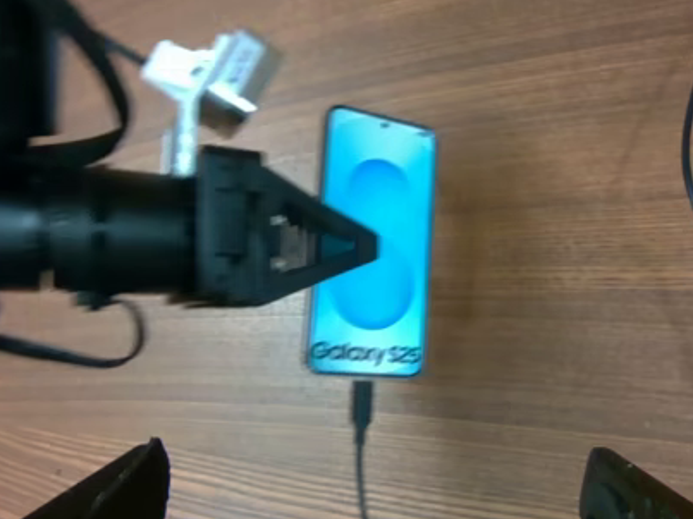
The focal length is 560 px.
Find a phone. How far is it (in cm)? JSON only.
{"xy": [367, 335], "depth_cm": 30.0}
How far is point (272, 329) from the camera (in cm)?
41.5
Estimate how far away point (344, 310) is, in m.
0.296
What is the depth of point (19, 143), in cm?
21.2
